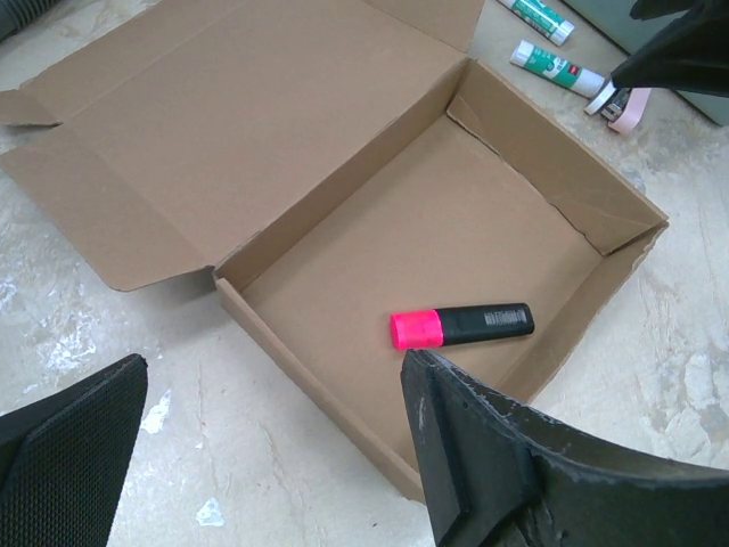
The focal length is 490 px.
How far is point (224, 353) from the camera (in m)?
0.337
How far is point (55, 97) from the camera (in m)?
0.373
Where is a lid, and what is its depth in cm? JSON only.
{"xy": [224, 99], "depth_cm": 36.0}
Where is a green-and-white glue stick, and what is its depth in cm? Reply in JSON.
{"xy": [543, 63], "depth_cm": 43.5}
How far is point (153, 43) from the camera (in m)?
0.400
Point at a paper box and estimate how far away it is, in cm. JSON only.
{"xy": [285, 147], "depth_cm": 33.6}
